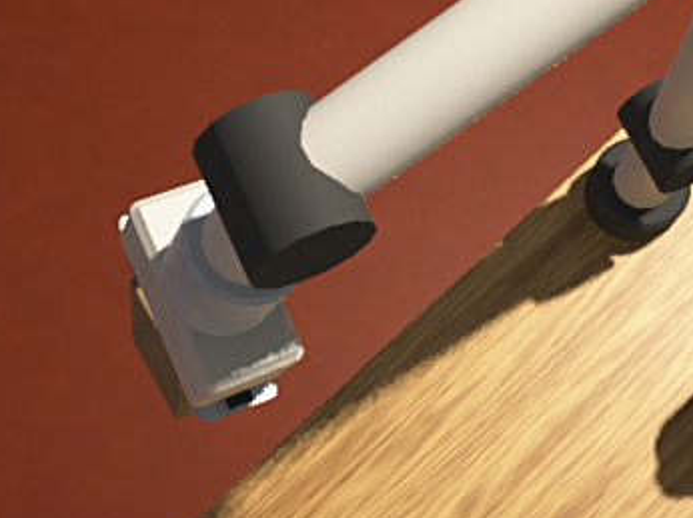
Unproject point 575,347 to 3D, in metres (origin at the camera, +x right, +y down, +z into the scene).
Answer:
(0.175, 0.067, 0.920)

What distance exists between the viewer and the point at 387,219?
1.84m

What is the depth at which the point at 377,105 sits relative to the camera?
19.26 inches

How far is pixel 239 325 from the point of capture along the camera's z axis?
610mm

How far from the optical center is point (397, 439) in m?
0.89

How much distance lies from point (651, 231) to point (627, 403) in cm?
13.2

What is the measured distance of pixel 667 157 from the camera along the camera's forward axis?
0.82 metres

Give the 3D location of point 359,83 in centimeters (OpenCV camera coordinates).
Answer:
(0.5, -7.2, 49.6)

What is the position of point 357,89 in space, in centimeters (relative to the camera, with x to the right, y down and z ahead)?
(0.4, -7.0, 49.5)

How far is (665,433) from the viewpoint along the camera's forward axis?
901mm

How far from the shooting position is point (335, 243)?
1.650 ft

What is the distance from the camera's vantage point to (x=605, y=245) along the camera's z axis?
948 millimetres

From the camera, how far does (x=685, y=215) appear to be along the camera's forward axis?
958 mm
